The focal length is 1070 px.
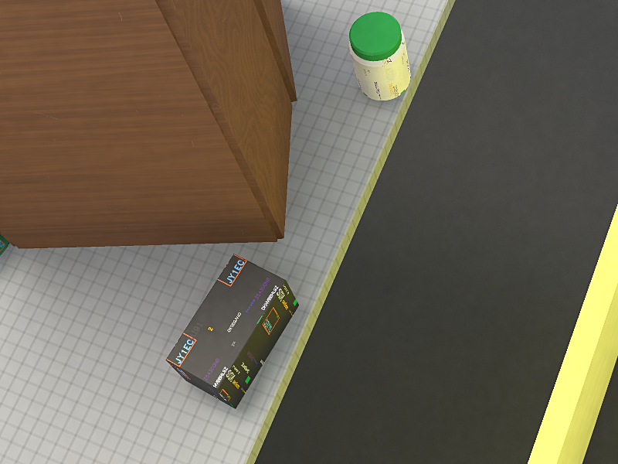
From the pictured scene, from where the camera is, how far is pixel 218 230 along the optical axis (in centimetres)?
114.2

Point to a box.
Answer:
(234,330)

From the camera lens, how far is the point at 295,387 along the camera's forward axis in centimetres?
206.7

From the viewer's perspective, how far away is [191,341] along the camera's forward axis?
3.450 ft

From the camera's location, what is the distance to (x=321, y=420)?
2.03m

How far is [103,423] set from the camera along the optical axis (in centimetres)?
111.1

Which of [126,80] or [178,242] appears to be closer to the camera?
[126,80]

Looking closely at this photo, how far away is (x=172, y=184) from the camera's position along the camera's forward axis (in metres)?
1.04

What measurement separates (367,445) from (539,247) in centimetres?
51.4

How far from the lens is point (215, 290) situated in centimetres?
107.0

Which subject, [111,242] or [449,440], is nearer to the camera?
[111,242]

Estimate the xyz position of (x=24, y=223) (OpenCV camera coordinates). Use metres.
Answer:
(-0.306, -0.009, 1.150)

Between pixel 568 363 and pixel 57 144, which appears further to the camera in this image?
pixel 57 144

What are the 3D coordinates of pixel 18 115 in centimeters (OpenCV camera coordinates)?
(-25.4, -10.2, 93.5)

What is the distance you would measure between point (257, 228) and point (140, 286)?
0.490 ft

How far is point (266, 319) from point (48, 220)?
0.27 metres

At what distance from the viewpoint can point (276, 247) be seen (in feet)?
3.80

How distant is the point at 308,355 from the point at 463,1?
0.87 m
